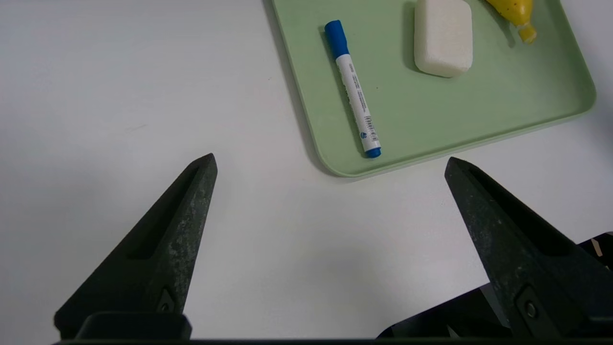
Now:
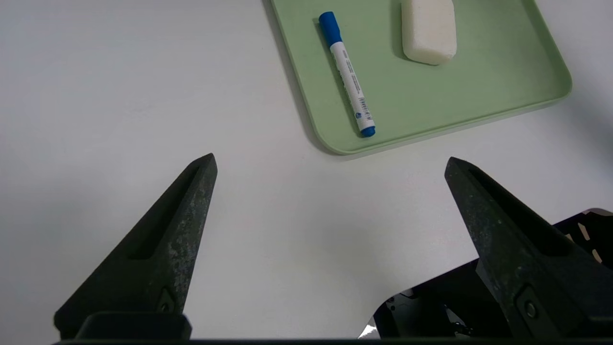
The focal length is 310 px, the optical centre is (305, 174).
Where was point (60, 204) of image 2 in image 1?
[51, 228]
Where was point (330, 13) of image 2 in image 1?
[337, 22]
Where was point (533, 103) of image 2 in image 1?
[552, 119]
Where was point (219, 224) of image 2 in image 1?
[214, 249]
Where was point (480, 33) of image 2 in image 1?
[499, 41]
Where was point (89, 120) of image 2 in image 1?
[82, 140]
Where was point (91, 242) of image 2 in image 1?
[83, 267]
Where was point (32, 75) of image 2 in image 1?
[23, 92]
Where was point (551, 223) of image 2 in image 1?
hidden
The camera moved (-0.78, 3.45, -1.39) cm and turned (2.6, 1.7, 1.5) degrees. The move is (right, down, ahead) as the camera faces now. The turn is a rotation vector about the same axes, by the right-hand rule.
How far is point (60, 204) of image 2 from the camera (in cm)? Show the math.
In image 1: (51, 228)
Lens distortion: small
With the camera's turn undone = (51, 228) rotated by (-2.6, -1.7, -1.5) degrees = (34, 251)
Shift in y = 251 - 204 = 47 px
Pixels from centre = 251 - 174 = 77 px
Depth = (focal length × move down - pixels from centre × move ahead) / shift = (310 × 3.45 - 77 × (-1.39)) / 47 = (1069.5 - (-107.03)) / 47 = 1176.53 / 47 = 25.0 cm
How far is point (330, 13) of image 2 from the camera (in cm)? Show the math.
In image 1: (337, 22)
Lens distortion: small
With the camera's turn undone = (337, 22) rotated by (-2.6, -1.7, -1.5) degrees = (323, 39)
Shift in y = 39 - 13 = 26 px
Pixels from centre = 39 - 174 = -135 px
Depth = (focal length × move down - pixels from centre × move ahead) / shift = (310 × 3.45 - (-135) × (-1.39)) / 26 = (1069.5 - 187.65) / 26 = 881.85 / 26 = 33.9 cm
